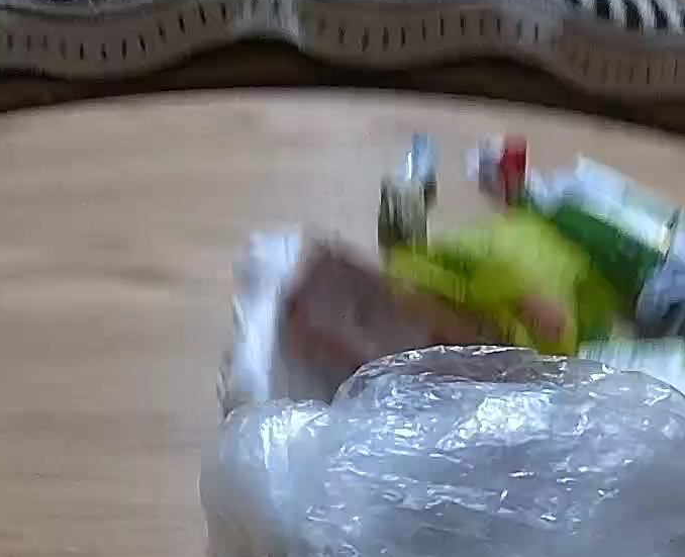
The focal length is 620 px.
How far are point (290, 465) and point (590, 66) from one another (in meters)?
1.057

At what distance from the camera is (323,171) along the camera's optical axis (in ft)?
1.149

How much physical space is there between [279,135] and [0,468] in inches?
10.45

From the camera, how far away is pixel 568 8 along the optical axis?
928 mm

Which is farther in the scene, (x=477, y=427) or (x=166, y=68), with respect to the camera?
(x=166, y=68)

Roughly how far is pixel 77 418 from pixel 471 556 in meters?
0.156

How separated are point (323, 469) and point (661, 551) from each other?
0.071 m

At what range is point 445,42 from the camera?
943mm

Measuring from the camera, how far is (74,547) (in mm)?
163

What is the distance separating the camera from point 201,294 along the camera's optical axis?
0.260 metres

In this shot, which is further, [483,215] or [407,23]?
[407,23]

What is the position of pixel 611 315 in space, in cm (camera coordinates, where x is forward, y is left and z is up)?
(25.1, -11.6, -1.2)

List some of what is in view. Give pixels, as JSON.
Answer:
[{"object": "clear plastic bag", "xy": [497, 499]}]

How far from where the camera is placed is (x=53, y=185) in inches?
13.06

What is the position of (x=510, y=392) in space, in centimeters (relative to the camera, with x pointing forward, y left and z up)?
(11.7, -3.3, -2.1)

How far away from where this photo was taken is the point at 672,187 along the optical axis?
1.303ft

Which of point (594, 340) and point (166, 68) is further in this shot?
point (166, 68)

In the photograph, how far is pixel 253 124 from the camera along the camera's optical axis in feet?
1.300
